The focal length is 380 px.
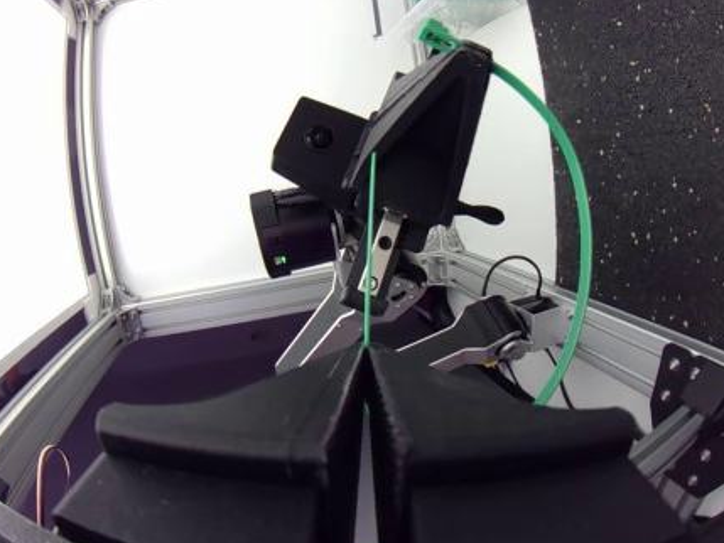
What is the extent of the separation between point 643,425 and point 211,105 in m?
0.926

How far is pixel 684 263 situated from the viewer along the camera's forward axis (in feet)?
0.966

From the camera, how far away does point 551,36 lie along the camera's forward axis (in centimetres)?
39.7

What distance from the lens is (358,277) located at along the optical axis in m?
0.179

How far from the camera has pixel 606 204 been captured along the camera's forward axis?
1.294 ft

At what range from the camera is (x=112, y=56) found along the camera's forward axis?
600 mm

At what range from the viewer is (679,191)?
0.934 feet

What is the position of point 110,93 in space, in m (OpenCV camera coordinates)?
(-0.538, -0.368, 0.621)

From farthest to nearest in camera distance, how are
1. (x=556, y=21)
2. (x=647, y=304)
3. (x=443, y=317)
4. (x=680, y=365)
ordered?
(x=443, y=317), (x=556, y=21), (x=647, y=304), (x=680, y=365)

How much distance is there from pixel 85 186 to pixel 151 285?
259 mm

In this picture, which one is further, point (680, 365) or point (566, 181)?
point (566, 181)

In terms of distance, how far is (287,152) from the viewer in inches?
8.03

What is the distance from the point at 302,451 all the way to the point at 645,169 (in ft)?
1.451

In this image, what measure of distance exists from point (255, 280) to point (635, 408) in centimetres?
72.2

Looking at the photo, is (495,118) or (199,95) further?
(199,95)

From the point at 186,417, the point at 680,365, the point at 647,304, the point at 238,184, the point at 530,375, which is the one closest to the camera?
the point at 186,417

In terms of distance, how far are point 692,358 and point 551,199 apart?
1.034ft

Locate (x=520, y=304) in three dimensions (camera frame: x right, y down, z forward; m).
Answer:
(0.225, 0.049, 0.513)

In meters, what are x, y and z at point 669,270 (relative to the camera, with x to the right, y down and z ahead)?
(0.330, 0.004, 0.317)

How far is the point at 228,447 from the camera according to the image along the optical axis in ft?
0.127

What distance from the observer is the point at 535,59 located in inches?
17.88

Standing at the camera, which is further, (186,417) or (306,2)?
(306,2)

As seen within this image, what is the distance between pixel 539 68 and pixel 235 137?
579 mm
